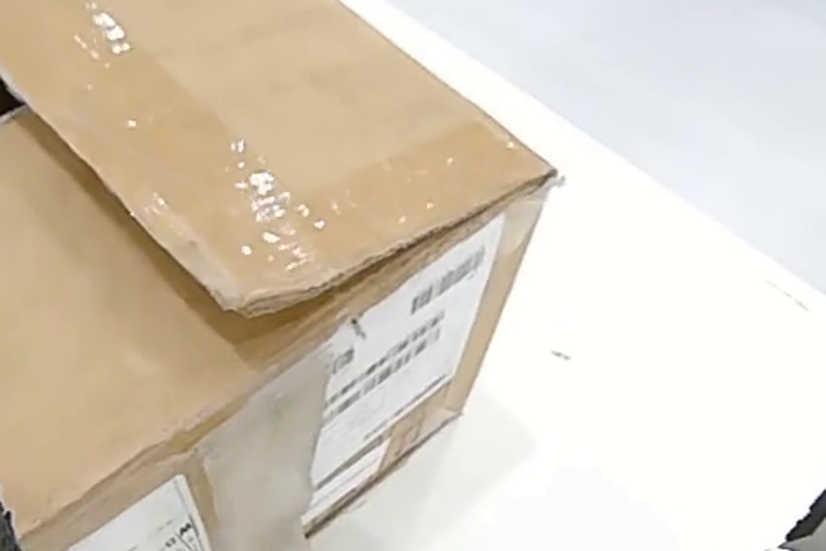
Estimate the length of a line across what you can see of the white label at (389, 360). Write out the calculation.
Actual size ~ 8.7 cm
Edges: (317, 439), (499, 240)
Size in pixels = sqrt((499 - 317)**2 + (439 - 240)**2) = 270 px
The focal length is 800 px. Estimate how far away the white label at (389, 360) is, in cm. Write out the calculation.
Depth = focal length * actual size / size in pixels = 800 * 8.7 / 270 = 25.8 cm
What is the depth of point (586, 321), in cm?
42.3
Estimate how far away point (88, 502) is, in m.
0.186
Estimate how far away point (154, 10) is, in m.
0.253
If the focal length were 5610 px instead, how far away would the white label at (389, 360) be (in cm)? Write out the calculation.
Depth = focal length * actual size / size in pixels = 5610 * 8.7 / 270 = 180.8 cm
